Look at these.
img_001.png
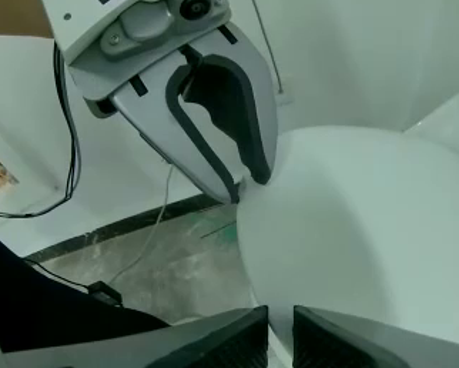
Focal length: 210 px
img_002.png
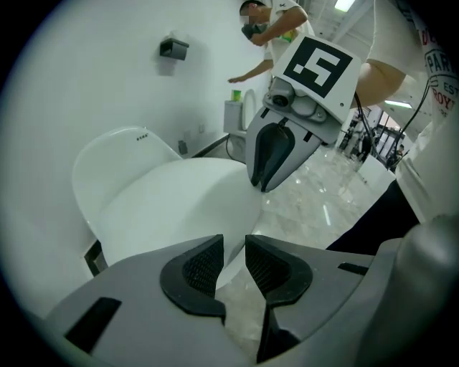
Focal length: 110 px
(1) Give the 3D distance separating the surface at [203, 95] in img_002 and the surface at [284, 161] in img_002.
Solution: 1.216m
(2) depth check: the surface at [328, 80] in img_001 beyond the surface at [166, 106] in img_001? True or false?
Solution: True
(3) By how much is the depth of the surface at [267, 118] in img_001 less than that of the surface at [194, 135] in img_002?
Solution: 0.903m
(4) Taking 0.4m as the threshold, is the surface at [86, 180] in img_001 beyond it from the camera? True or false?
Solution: True
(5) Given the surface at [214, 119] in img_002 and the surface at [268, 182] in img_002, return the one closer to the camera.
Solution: The surface at [268, 182] in img_002
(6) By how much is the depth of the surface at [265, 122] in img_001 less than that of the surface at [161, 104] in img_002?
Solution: 0.430m
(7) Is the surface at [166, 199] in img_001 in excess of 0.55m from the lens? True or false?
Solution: True
